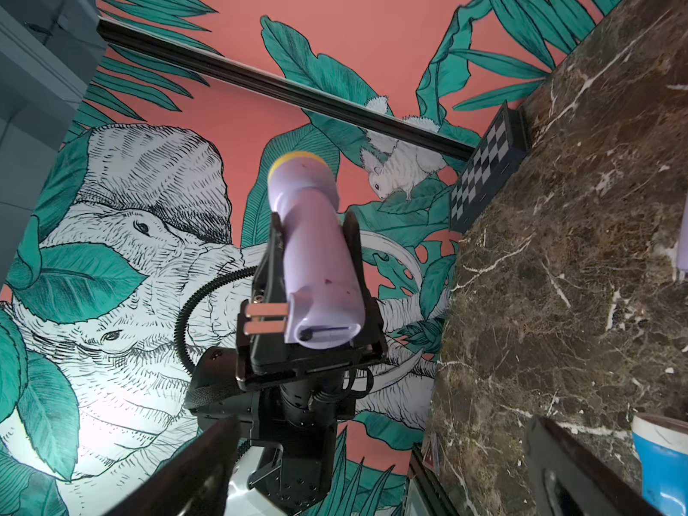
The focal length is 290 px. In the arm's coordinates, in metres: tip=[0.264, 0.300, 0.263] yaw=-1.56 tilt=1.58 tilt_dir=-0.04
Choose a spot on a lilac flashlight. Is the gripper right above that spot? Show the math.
Lilac flashlight: at (325, 317)
Where the gripper would land: right of the image
Offset right in the image ≈ 0.005 m (measured in the arm's xy plane; from this camera angle, the point appears left of the landing spot)
Offset up in the image ≈ 0.040 m
Image right, in the arm's axes = (cos(yaw), sin(yaw)) = (cos(-1.56), sin(-1.56)) = (0.011, -1.000)
Image up, in the arm's axes = (-sin(yaw), cos(yaw)) = (1.000, 0.011)
Move = offset right × image right + offset up × image up = 0.005 × (0.011, -1.000) + 0.040 × (1.000, 0.011) = (0.040, -0.005) m
Target = tip + move = (0.264, 0.300) + (0.040, -0.005) = (0.304, 0.295) m
Distance to move = √(0.040² + (-0.005)²) = 0.040 m
Lined up (within 0.02 m)? 0.040 ≥ 0.02, so no
